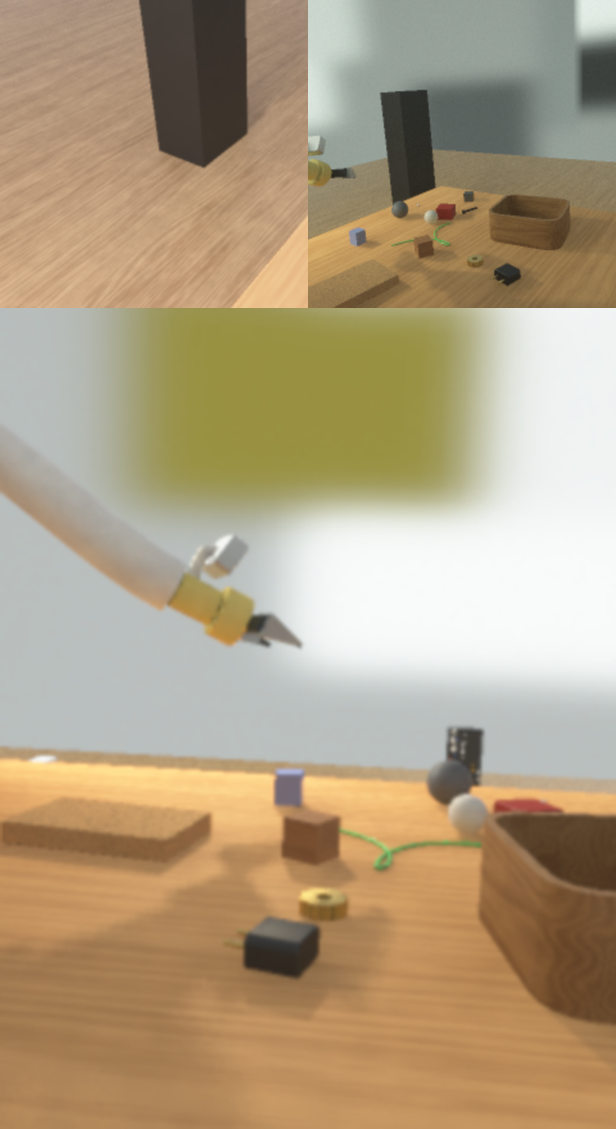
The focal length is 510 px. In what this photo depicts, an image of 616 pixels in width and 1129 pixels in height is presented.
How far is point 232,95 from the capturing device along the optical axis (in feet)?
5.895

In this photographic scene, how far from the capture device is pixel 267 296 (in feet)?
1.081

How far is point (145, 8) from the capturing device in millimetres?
1626

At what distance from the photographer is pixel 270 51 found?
2.601 m

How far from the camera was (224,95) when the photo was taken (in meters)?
1.763

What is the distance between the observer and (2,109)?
2.294 m

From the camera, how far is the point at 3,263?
1552mm

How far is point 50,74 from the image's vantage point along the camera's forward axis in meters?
2.542

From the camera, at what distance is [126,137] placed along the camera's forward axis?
2035mm
